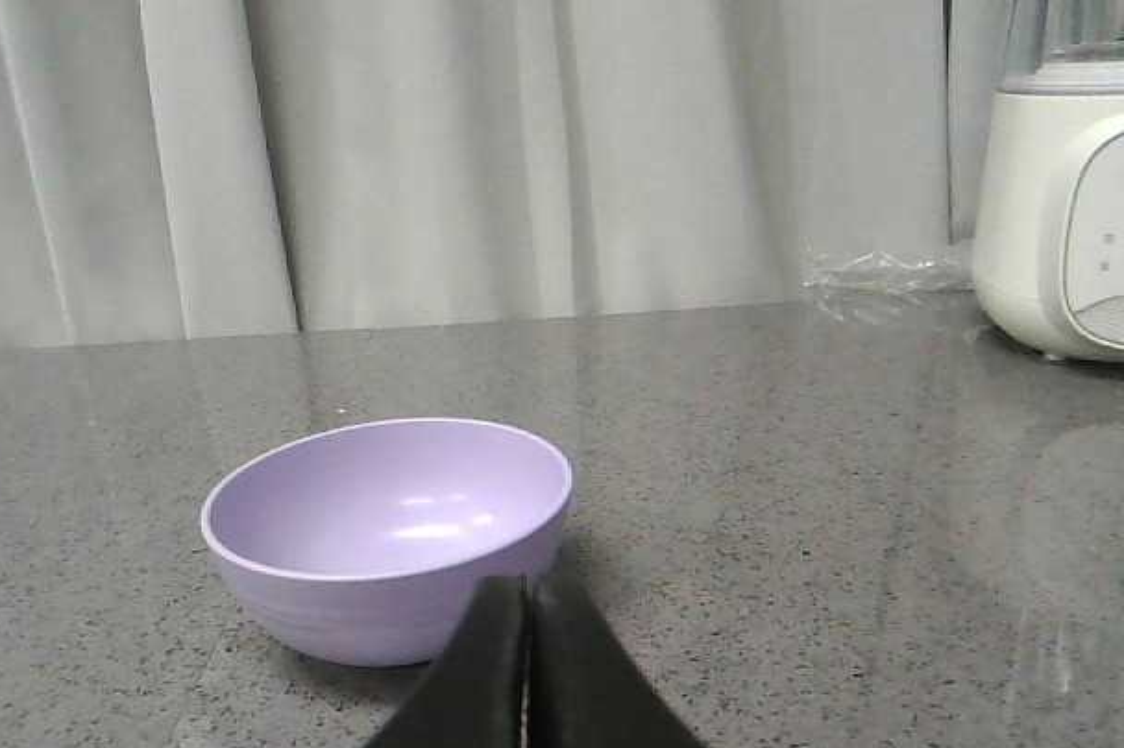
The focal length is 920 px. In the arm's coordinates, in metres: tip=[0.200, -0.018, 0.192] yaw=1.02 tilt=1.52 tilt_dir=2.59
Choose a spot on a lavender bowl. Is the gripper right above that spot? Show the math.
Lavender bowl: at (357, 534)
Where the gripper would land: below the image
Gap right in the image: about -0.072 m
Gap up in the image: about 0.233 m
Image right, in the arm's axes = (cos(yaw), sin(yaw)) = (cos(1.02), sin(1.02)) = (0.523, 0.852)
Image up, in the arm's axes = (-sin(yaw), cos(yaw)) = (-0.852, 0.523)
Move = gap right * image right + gap up * image up = -0.072 * (0.523, 0.852) + 0.233 * (-0.852, 0.523) = (-0.236, 0.061) m
Target = tip + move = (0.200, -0.018) + (-0.236, 0.061) = (-0.036, 0.043) m
Distance to move = sqrt((-0.236)^2 + 0.061^2) = 0.244 m
Lined up (within 0.02 m)? 0.244 >= 0.02, so no
